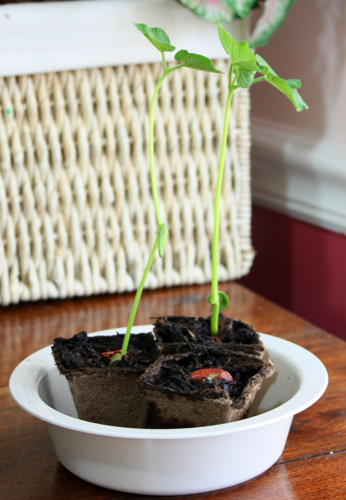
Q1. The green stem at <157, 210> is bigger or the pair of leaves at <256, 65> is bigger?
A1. the green stem

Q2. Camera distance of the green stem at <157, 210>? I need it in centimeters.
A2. approximately 51.5 centimeters

